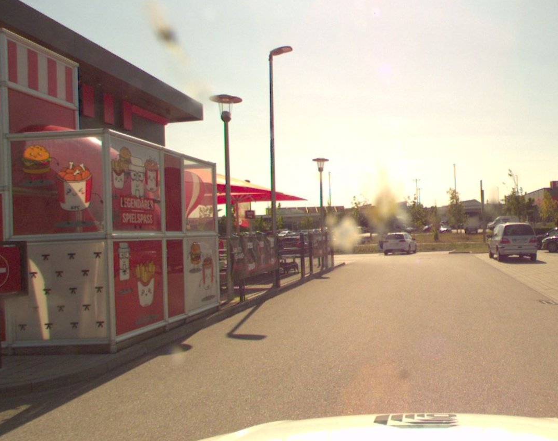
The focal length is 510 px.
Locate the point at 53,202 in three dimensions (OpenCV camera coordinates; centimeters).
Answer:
(-280, -23, 762)

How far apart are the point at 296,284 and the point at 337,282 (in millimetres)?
1240

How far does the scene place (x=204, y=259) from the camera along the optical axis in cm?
887

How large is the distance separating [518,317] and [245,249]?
5.42m

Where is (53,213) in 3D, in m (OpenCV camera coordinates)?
(-2.79, -0.09, 7.58)

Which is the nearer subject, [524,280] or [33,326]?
[33,326]

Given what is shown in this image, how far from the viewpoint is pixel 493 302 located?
9396mm

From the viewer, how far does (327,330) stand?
7.48 meters

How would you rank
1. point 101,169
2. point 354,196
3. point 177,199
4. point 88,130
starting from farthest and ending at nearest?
point 354,196, point 177,199, point 101,169, point 88,130

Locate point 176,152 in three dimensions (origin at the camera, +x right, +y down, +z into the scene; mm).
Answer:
(-1393, -987, 8123)

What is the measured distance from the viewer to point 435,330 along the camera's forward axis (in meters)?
7.08

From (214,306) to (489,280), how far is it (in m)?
8.29

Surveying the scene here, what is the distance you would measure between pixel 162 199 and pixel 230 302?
288cm

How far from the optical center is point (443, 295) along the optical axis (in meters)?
10.6

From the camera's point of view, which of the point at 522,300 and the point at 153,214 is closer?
the point at 153,214

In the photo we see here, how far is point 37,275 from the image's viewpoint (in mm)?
6788

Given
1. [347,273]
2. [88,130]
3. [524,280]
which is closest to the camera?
[88,130]

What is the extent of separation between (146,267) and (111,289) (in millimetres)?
768

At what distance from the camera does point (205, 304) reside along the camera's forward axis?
8.85m

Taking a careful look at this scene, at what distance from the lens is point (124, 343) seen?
22.3 ft

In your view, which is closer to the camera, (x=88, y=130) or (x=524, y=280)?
(x=88, y=130)

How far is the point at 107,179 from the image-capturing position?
6.94 meters

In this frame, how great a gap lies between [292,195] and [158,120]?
20.8 ft
